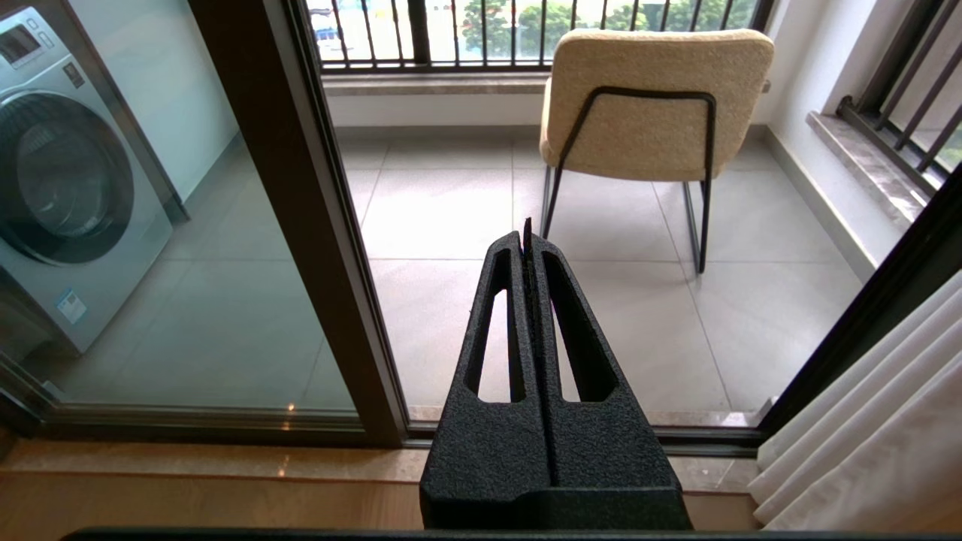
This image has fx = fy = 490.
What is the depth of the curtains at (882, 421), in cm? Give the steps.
Real size ≈ 25.1 cm
Edges: (842, 376), (949, 496)
Apparent size = √((949 - 842)² + (496 - 376)²) = 161 px
Depth = focal length · real size / apparent size = 490 · 25.1 / 161 = 76.4 cm
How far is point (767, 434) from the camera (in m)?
1.211
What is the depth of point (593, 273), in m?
1.712
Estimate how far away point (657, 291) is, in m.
1.645
